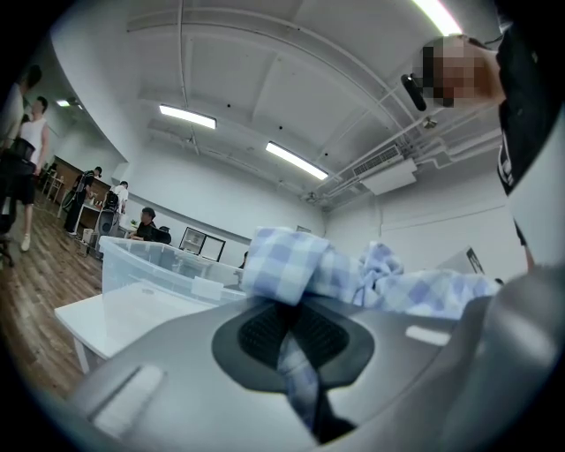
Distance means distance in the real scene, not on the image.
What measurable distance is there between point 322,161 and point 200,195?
2.871 metres

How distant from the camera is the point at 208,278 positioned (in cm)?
59.8

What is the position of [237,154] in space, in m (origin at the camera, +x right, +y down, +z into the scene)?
(-1.118, -1.670, 2.792)

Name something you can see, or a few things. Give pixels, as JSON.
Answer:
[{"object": "cloth", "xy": [291, 265]}]

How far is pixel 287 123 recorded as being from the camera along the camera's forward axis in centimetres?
203.4

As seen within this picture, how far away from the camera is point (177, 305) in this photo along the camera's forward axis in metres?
0.243

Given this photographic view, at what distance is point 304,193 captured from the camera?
11.514 ft

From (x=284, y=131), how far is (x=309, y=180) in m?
1.414

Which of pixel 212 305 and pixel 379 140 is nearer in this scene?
pixel 212 305

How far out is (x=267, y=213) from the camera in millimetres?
3322

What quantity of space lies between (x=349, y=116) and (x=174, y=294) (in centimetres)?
265.7

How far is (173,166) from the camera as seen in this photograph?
256.6 cm

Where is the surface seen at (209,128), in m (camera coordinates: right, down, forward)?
(-1.622, -2.096, 2.269)

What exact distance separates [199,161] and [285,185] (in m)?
2.322

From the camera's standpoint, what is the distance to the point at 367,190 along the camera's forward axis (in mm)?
2796

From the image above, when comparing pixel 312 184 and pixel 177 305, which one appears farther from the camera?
pixel 312 184

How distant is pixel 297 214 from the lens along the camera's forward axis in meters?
3.644

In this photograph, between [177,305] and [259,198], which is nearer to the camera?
[177,305]
